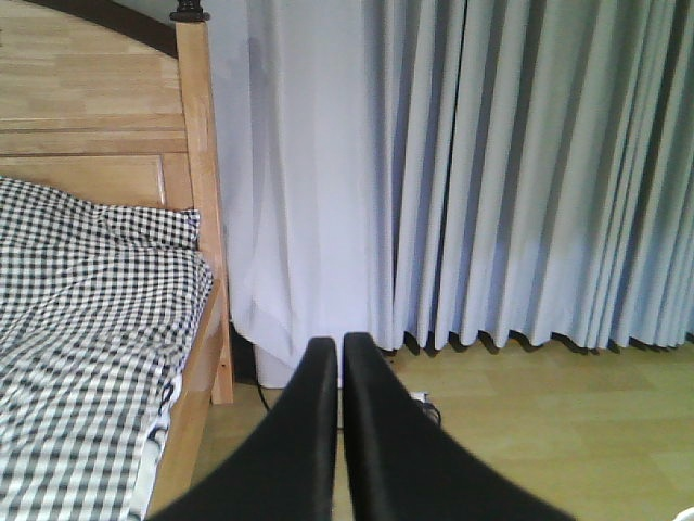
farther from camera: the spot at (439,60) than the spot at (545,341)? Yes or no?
no

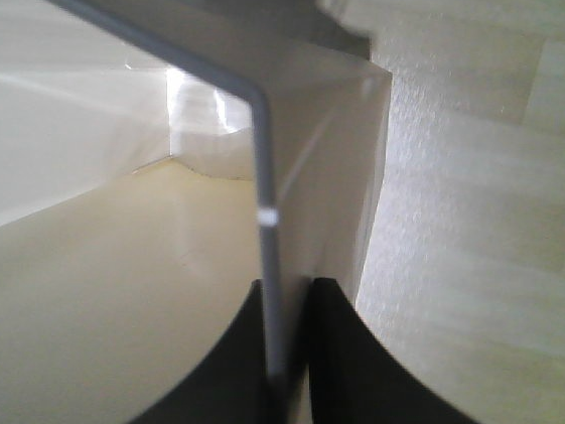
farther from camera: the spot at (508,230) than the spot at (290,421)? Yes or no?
yes

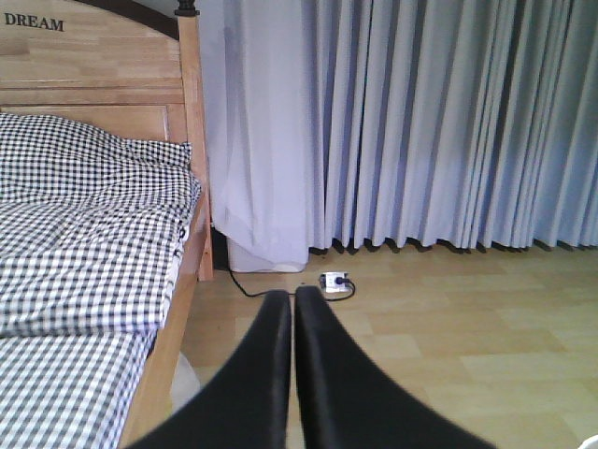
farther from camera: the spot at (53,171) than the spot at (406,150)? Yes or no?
no

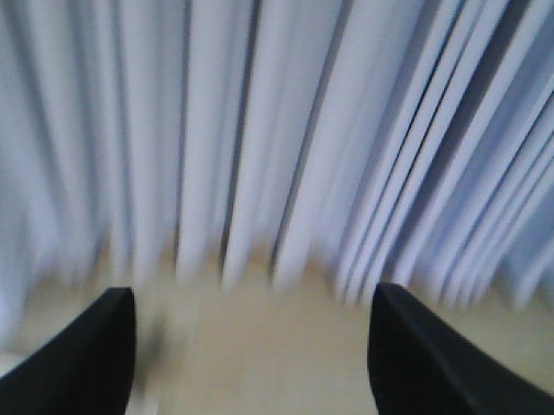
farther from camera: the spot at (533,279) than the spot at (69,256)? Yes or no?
yes

